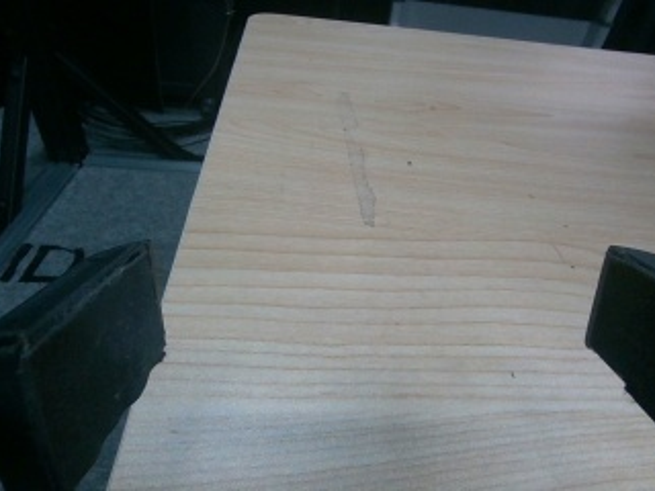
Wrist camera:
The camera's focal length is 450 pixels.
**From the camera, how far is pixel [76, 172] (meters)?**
Estimated at 1.21 meters.

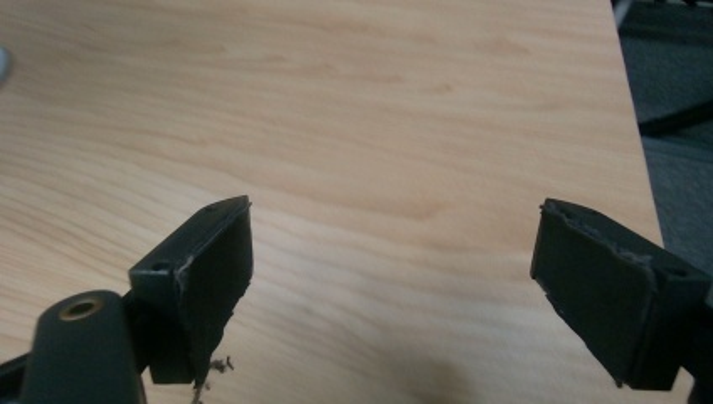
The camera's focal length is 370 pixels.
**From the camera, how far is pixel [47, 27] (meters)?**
Estimated at 0.30 meters.

